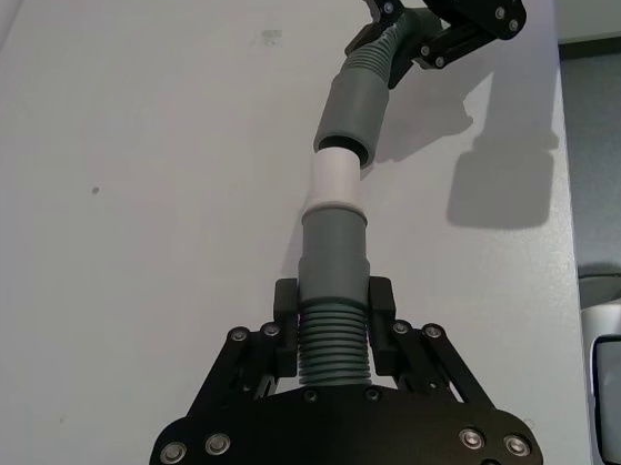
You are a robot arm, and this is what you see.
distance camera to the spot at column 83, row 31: 45 centimetres
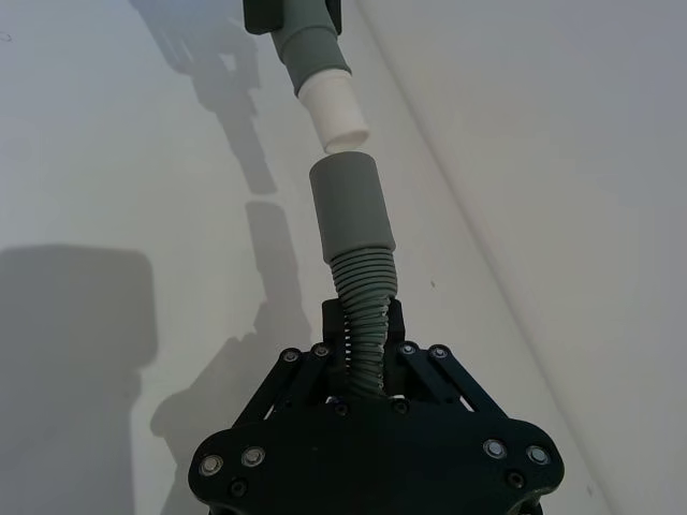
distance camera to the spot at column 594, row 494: 54 centimetres
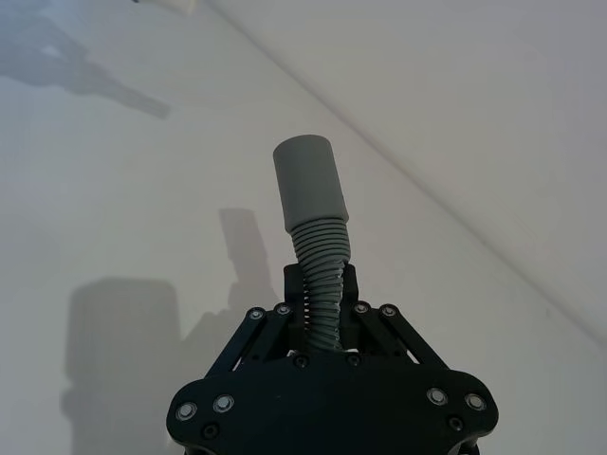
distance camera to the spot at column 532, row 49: 47 centimetres
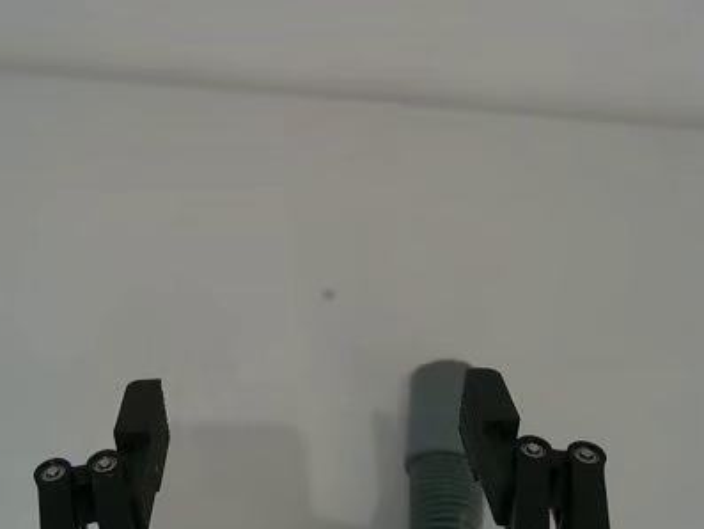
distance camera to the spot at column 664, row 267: 35 centimetres
